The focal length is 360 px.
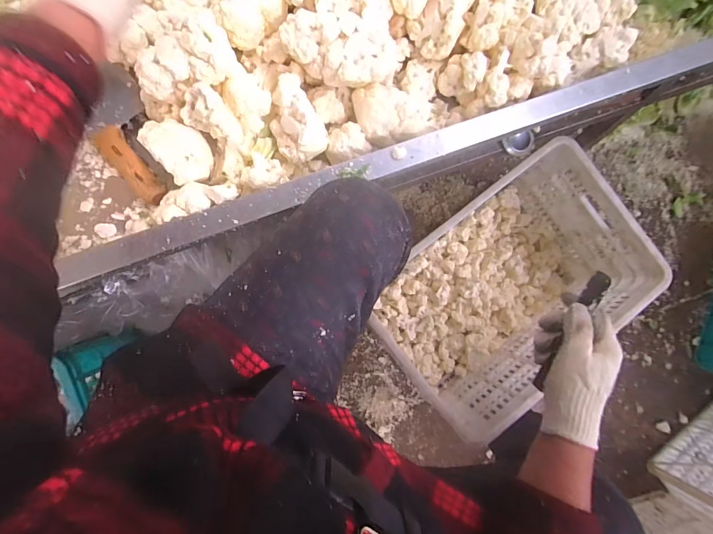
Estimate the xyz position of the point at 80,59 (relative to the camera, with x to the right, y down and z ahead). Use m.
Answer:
(-0.230, -0.172, 0.305)

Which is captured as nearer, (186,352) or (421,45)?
(186,352)

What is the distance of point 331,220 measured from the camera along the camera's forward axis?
36.4 cm

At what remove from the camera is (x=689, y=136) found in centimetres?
104.6

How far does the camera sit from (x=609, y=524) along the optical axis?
0.372 meters

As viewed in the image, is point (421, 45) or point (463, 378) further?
point (463, 378)

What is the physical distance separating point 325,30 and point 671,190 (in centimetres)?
110.0

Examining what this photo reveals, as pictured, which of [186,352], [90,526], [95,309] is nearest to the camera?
[90,526]

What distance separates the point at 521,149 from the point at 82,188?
723 millimetres

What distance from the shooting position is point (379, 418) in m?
0.852

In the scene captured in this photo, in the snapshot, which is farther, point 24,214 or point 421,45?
point 421,45

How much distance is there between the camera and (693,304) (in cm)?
103.4

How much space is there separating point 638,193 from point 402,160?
3.058 ft

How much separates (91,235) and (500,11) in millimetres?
594

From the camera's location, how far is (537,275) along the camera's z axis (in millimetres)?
855

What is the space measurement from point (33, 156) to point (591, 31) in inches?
26.55

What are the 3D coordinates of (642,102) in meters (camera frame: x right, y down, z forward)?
(0.600, -0.343, 0.749)

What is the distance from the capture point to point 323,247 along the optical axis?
0.365m

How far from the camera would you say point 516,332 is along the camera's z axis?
833mm

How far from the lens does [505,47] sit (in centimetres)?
46.3

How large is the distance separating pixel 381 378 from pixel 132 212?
628 mm

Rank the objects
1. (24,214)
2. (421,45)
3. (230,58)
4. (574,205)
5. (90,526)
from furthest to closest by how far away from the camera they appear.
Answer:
(574,205), (421,45), (230,58), (24,214), (90,526)

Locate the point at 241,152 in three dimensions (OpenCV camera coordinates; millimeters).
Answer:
(-148, -146, 464)
